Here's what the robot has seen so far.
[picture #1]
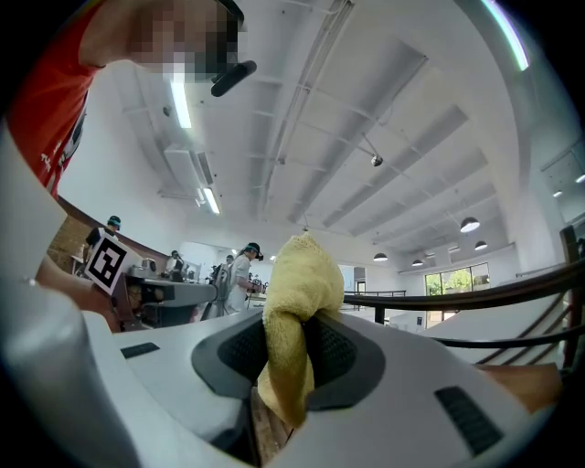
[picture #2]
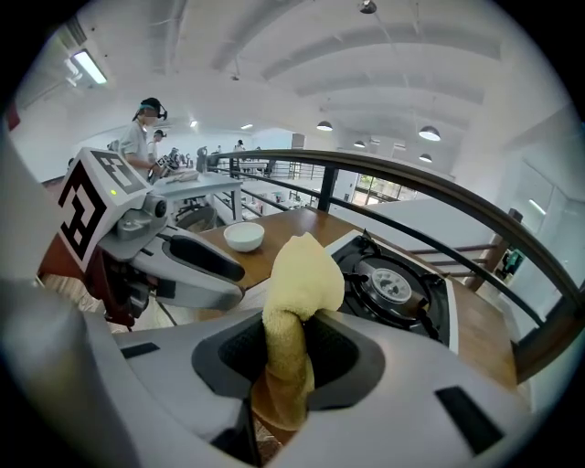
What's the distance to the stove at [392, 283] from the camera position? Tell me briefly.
About 18 cm.
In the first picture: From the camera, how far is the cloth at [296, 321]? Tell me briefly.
Roughly 8 cm from the viewpoint.
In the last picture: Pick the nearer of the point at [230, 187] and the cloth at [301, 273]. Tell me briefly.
Pretty sure it's the cloth at [301, 273].
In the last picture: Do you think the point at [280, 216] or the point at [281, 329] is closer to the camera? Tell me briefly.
It looks like the point at [281, 329] is nearer.
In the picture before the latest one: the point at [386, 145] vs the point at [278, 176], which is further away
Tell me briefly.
Looks like the point at [278, 176].
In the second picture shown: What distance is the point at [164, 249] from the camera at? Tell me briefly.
Approximately 10 cm.
